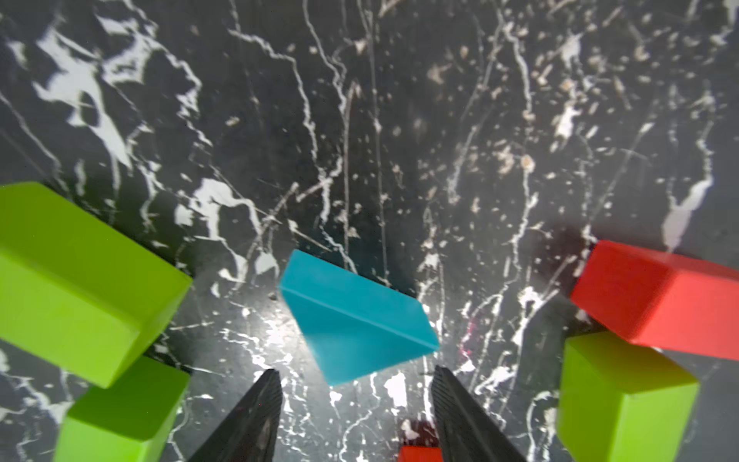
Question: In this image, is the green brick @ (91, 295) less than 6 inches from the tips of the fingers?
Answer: Yes

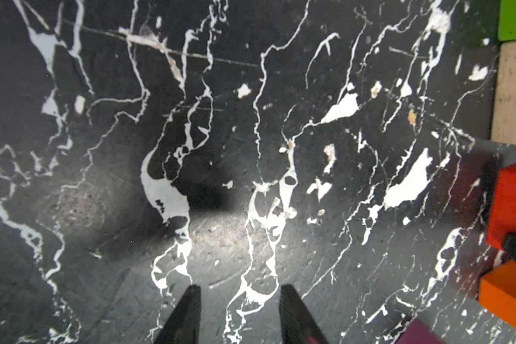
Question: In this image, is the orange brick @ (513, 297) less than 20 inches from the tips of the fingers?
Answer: Yes

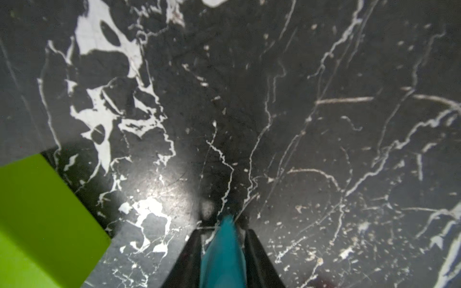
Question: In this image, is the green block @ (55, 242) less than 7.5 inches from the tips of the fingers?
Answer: Yes

